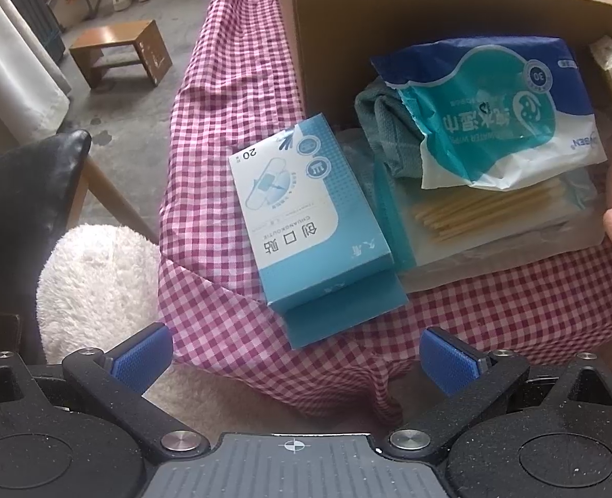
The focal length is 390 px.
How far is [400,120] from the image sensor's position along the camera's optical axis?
201 millimetres

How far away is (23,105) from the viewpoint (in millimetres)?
759

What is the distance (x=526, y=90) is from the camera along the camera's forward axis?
175 millimetres

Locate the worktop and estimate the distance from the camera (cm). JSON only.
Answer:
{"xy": [233, 310], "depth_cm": 21.2}

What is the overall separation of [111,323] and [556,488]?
0.262 m

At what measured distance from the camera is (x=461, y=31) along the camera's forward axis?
0.197 m

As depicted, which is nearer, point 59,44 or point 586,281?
point 586,281

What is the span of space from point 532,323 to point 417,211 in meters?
0.095

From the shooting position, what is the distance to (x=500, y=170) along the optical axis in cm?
17.7

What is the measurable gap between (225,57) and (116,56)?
92.6 centimetres

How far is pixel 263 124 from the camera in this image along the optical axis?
26.9 centimetres

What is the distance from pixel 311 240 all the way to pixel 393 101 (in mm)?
88

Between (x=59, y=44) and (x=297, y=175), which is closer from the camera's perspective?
(x=297, y=175)

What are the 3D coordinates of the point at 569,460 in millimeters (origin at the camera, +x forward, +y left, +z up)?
(46, -44, -36)

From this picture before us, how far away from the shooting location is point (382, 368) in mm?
201

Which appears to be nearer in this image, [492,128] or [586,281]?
[492,128]

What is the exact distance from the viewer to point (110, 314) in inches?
9.50

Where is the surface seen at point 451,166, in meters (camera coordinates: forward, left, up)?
(0.174, -0.071, 0.039)
